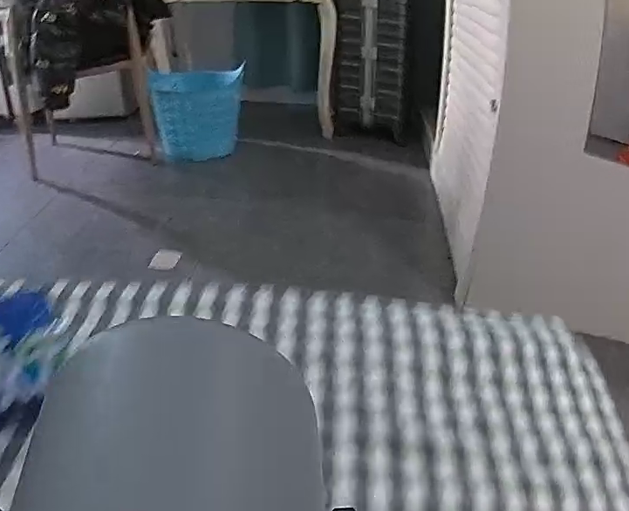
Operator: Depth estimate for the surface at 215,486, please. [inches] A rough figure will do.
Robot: Roughly 3 in
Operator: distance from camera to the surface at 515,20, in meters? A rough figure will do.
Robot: Roughly 0.93 m
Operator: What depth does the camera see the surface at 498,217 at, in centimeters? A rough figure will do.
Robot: Roughly 114 cm
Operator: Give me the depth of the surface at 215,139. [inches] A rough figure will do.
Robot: Roughly 77 in
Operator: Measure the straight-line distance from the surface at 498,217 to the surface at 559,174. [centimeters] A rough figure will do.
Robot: Roughly 17 cm
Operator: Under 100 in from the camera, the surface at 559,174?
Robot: Yes
